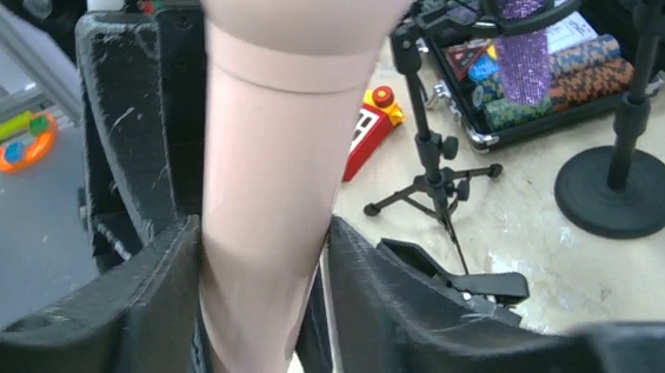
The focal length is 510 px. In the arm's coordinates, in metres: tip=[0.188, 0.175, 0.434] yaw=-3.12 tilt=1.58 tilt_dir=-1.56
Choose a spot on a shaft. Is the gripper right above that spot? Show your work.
Shaft: pixel (276, 168)
Going straight down, the gripper lands at: (259, 253)
Offset right in the picture ≈ 0.019 m
Offset up in the picture ≈ -0.009 m (measured parallel to the ground, though from here the point appears above the landing spot)
Picture right, in the arm's axes = (cos(yaw), sin(yaw)) = (cos(-3.12), sin(-3.12)) = (-1.000, -0.022)
Picture up, in the arm's axes = (-sin(yaw), cos(yaw)) = (0.022, -1.000)
Move = offset right × picture right + offset up × picture up = 0.019 × (-1.000, -0.022) + (-0.009) × (0.022, -1.000) = (-0.019, 0.009) m
Goal = tip + move = (0.188, 0.175) + (-0.019, 0.009) = (0.169, 0.184) m
Distance to move = √((-0.019)² + 0.009²) = 0.021 m
Lined up (within 0.02 m)? 0.021 ≥ 0.02, so no
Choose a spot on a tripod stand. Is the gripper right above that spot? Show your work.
Tripod stand: pixel (434, 168)
Going straight down, the gripper lands at: (259, 253)
Offset right in the picture ≈ 0.072 m
Offset up in the picture ≈ 0.251 m
Picture right, in the arm's axes = (cos(yaw), sin(yaw)) = (cos(-3.12), sin(-3.12)) = (-1.000, -0.022)
Picture up, in the arm's axes = (-sin(yaw), cos(yaw)) = (0.022, -1.000)
Move = offset right × picture right + offset up × picture up = 0.072 × (-1.000, -0.022) + 0.251 × (0.022, -1.000) = (-0.066, -0.253) m
Goal = tip + move = (0.188, 0.175) + (-0.066, -0.253) = (0.122, -0.078) m
Distance to move = √((-0.066)² + (-0.253)²) = 0.261 m
Lined up (within 0.02 m)? 0.261 ≥ 0.02, so no
